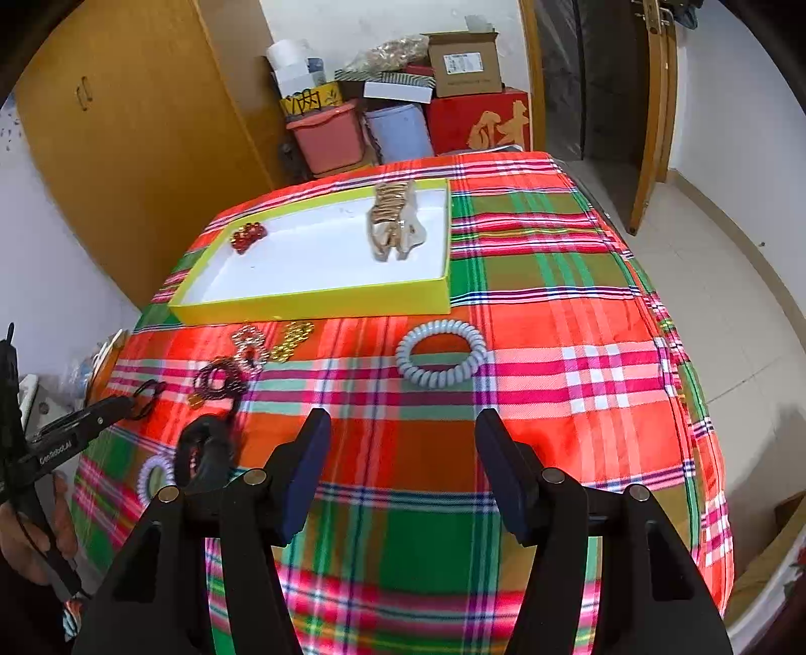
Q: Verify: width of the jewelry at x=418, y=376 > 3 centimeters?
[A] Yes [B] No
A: [A]
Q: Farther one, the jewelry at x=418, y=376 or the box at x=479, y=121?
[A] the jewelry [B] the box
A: [B]
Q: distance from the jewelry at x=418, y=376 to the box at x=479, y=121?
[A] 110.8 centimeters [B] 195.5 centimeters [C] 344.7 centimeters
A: [A]
